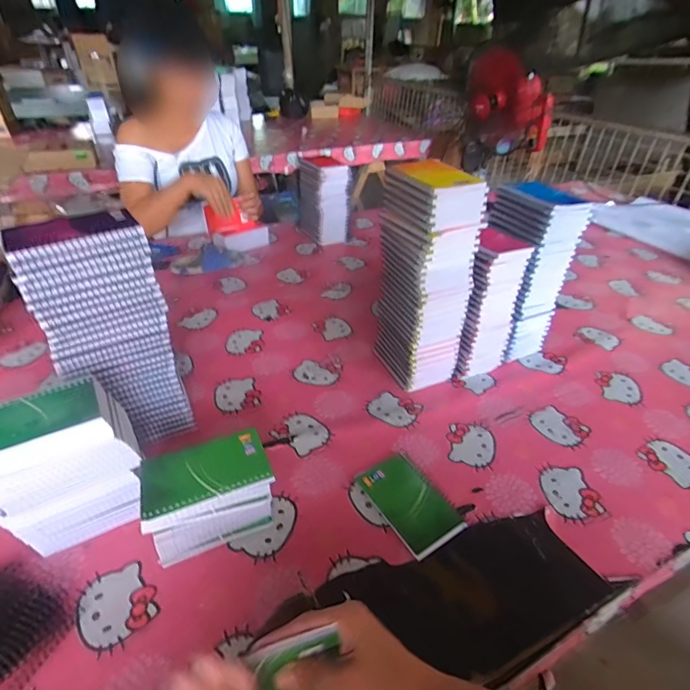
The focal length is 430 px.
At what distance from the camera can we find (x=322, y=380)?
2.534 feet

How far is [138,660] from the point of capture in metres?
0.426

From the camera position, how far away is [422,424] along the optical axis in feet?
2.245

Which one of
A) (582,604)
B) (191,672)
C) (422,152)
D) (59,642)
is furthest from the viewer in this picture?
(422,152)

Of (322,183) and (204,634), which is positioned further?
(322,183)

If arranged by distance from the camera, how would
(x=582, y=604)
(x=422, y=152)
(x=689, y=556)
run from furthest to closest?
1. (x=422, y=152)
2. (x=689, y=556)
3. (x=582, y=604)

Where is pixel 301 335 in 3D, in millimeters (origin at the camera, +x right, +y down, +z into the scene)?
(-88, -19, 884)

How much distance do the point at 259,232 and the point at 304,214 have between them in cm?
14.1

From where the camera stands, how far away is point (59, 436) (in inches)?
17.42

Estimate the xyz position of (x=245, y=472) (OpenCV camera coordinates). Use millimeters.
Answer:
(-112, 142, 482)

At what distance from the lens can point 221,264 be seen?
1101 mm

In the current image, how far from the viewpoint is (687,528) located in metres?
0.564

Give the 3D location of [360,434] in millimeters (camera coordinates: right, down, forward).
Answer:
(23, 140, 671)

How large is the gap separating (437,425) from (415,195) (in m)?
0.350

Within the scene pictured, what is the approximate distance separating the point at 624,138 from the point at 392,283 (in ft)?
5.590

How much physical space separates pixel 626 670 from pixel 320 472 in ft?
4.128

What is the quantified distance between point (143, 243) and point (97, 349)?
14.7cm

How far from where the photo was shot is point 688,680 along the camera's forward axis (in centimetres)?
126.7

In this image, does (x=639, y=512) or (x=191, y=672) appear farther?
(x=639, y=512)

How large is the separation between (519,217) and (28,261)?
707 mm

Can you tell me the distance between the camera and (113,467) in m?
0.489

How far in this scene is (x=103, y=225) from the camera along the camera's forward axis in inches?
20.12

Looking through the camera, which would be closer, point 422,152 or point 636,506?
point 636,506
